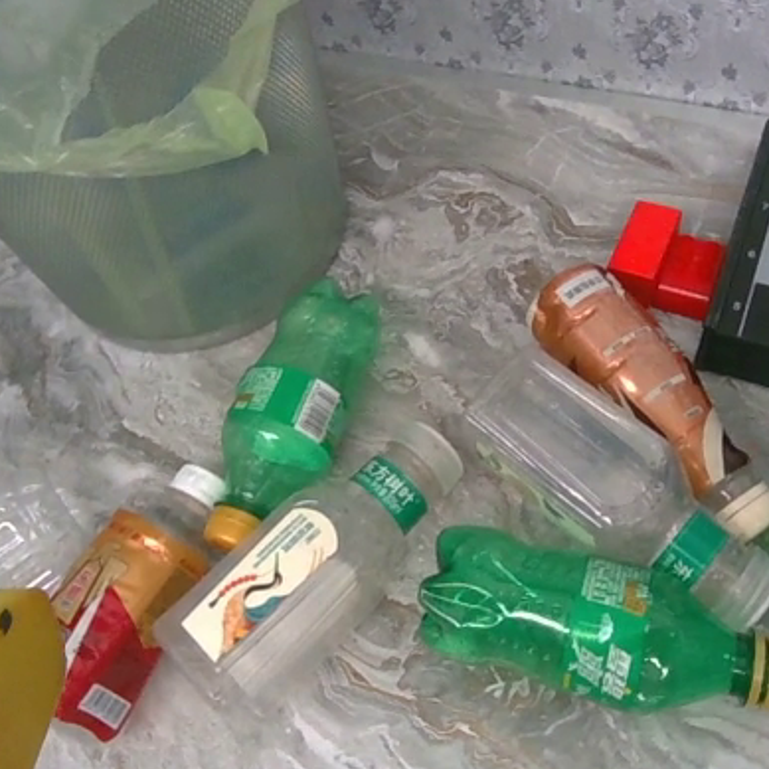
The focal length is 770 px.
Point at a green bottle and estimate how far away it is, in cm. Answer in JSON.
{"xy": [607, 615], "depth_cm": 31.9}
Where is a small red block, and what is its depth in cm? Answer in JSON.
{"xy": [663, 259], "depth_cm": 47.0}
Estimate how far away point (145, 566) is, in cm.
36.6
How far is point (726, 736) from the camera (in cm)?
34.0
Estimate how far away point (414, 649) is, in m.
0.380
